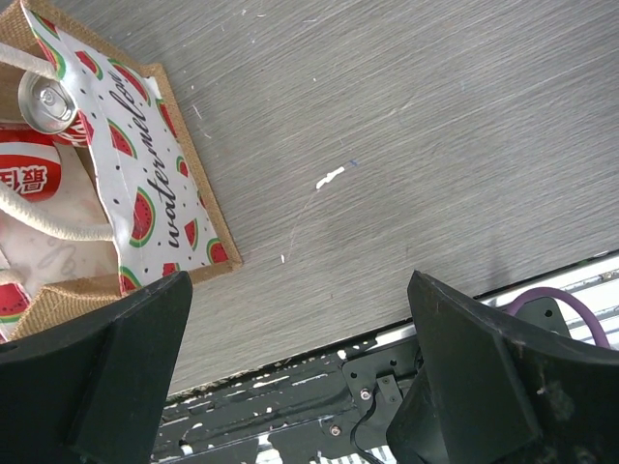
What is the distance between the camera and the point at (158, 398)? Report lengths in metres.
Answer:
0.118 metres
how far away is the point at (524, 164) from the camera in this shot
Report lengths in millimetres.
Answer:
323 millimetres
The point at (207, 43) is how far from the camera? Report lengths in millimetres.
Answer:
370 millimetres
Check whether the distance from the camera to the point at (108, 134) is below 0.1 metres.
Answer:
no
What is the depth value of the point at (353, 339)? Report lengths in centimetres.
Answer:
37.5 centimetres
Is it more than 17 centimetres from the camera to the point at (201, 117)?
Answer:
yes
